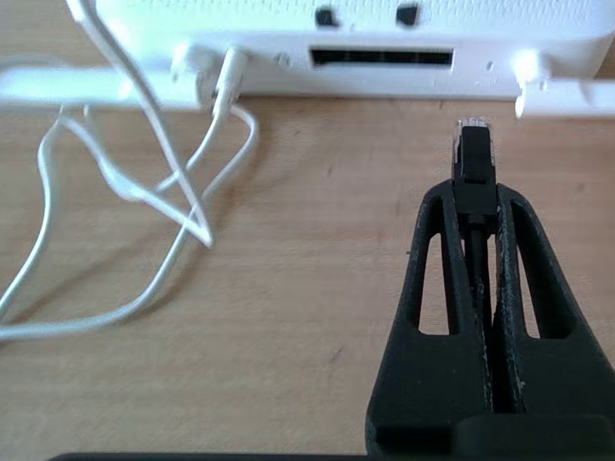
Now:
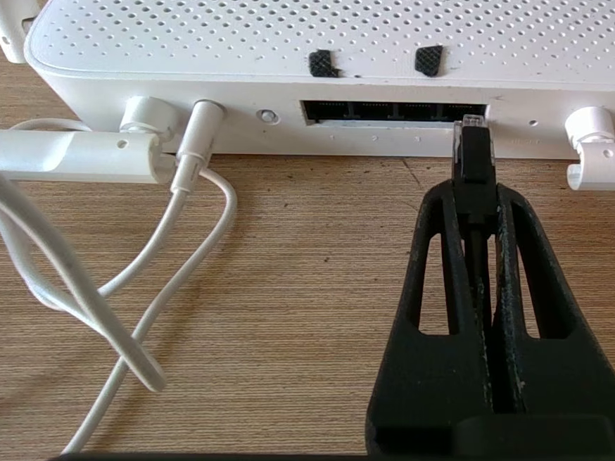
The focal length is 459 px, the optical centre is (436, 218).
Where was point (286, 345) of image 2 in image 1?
[301, 230]
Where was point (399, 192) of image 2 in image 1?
[386, 122]
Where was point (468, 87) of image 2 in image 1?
[438, 38]
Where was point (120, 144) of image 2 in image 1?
[174, 79]
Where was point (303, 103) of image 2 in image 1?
[310, 50]
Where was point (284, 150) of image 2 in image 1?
[295, 89]
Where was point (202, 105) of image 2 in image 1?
[233, 50]
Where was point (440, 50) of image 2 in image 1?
[416, 6]
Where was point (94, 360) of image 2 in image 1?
[160, 239]
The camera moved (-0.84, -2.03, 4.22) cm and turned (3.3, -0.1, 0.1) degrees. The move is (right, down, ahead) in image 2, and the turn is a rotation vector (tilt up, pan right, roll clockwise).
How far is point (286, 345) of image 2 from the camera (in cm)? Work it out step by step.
In image 1: (301, 230)
Lens distortion: small
Corrected for the turn = (301, 230) rotated by (-3.3, 0.1, -0.1) degrees = (301, 257)
Disparity in y = 257 − 345 = -88 px
Pixels from centre = 257 − 218 = 39 px
Depth = (focal length × move down − pixels from centre × move ahead) ÷ disparity = (459 × (-2.03) − 39 × 4.22) ÷ (-88) = (-931.77 − 164.58) ÷ (-88) = -1096.35 ÷ (-88) = 12.5 cm
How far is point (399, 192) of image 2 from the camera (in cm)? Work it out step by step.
In image 1: (386, 122)
Lens distortion: small
Corrected for the turn = (386, 122) rotated by (-3.3, 0.1, -0.1) degrees = (387, 149)
Disparity in y = 149 − 192 = -43 px
Pixels from centre = 149 − 218 = -69 px
Depth = (focal length × move down − pixels from centre × move ahead) ÷ disparity = (459 × (-2.03) − (-69) × 4.22) ÷ (-43) = (-931.77 − (-291.18)) ÷ (-43) = -640.59 ÷ (-43) = 14.9 cm
